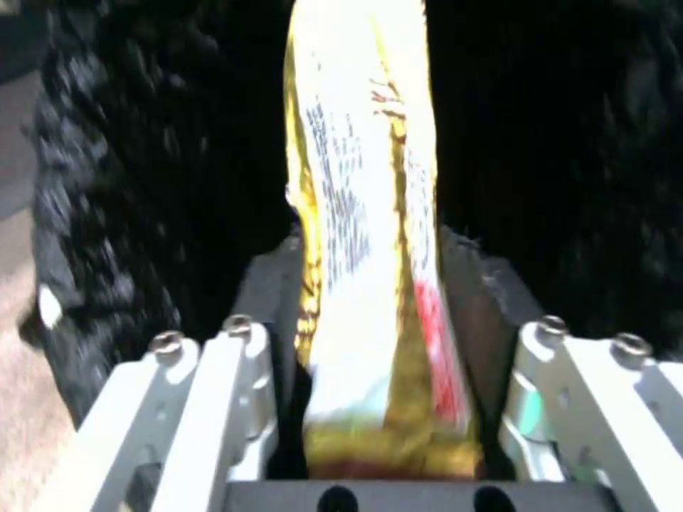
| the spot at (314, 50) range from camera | 0.120 metres. |
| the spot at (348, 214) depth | 0.115 metres. |
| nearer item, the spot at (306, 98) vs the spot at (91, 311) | The spot at (306, 98). |
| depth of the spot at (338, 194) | 0.118 metres. |
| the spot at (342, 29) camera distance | 0.121 metres. |
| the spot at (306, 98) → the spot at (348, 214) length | 0.034 metres. |
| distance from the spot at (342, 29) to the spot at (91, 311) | 0.132 metres. |
